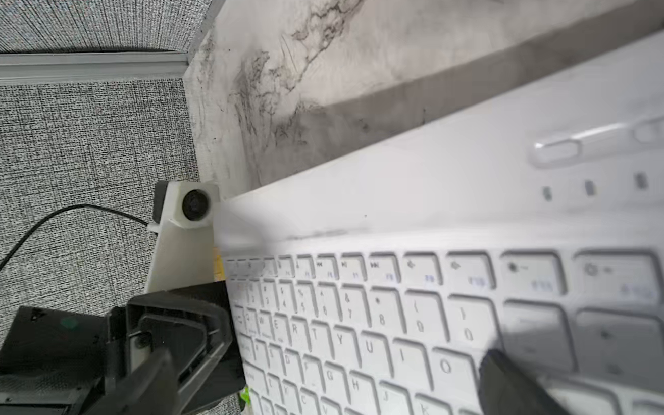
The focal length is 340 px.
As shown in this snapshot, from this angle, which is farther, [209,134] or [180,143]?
[180,143]

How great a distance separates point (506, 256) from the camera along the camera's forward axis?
8.3cm

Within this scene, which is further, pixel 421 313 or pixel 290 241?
pixel 290 241

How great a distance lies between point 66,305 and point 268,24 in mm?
621

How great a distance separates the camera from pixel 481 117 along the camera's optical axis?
82 millimetres

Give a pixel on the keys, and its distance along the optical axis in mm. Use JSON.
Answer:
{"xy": [355, 358], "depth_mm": 139}

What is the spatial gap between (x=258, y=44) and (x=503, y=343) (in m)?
0.232

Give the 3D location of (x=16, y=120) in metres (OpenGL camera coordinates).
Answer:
(-0.495, 0.129, -0.525)

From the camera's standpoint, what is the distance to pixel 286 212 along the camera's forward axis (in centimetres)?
15.9

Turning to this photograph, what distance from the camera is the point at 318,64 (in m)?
0.167

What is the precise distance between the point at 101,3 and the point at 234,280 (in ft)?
1.150

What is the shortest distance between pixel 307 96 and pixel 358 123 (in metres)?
0.050

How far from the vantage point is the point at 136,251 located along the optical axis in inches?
24.75

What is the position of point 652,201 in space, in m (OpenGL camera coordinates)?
(0.056, 0.001, -0.059)

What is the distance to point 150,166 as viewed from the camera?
0.614 metres

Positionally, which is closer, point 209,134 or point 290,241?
point 290,241

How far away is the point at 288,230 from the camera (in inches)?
6.34

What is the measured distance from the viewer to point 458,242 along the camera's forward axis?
94 millimetres
